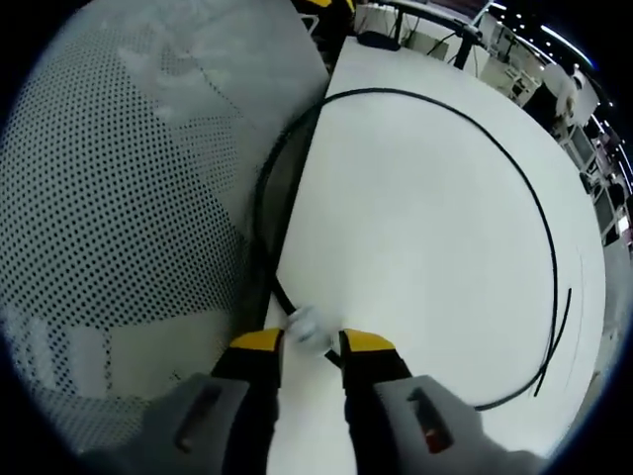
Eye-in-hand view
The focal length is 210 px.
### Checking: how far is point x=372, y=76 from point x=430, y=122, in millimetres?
They're about 117 mm apart.

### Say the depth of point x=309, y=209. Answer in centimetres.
Roughly 15.6 cm.

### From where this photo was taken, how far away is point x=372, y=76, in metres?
0.231 m from the camera.

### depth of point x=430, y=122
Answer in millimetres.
Somewhere near 200 mm.

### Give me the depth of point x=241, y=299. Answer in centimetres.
The depth is 14.0 cm.

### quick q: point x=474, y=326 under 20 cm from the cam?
Yes

